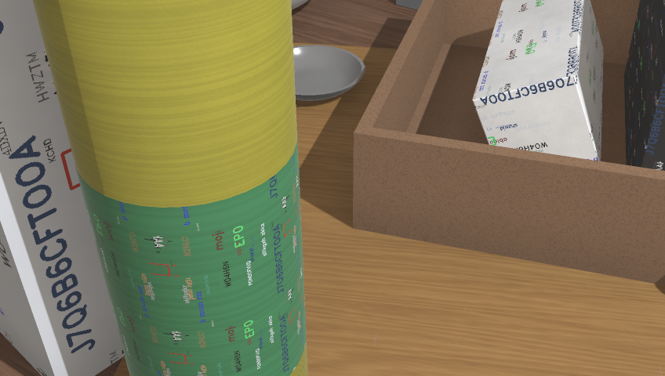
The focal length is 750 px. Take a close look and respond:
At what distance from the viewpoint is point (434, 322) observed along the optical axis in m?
0.429

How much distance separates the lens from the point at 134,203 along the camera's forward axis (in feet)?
0.871

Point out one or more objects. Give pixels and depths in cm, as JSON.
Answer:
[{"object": "bowl", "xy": [325, 71], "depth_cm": 67.0}, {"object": "box", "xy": [543, 79], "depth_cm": 48.3}]

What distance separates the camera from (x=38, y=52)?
0.984ft

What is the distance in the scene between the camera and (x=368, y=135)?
1.481 feet

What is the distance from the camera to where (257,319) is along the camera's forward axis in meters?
0.310

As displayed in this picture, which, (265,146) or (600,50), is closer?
(265,146)

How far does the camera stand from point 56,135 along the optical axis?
321 millimetres

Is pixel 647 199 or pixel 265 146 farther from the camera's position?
pixel 647 199

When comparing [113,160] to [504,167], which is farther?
[504,167]

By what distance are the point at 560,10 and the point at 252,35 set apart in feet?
1.283

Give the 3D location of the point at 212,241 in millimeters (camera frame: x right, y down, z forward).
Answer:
(-45, 20, 276)

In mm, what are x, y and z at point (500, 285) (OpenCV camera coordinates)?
(102, 59, 453)

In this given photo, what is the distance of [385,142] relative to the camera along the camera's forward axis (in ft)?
1.478

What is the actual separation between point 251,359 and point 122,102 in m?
0.134

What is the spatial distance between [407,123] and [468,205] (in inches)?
5.66

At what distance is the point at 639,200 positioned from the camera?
423mm

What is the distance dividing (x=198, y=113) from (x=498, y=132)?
308mm
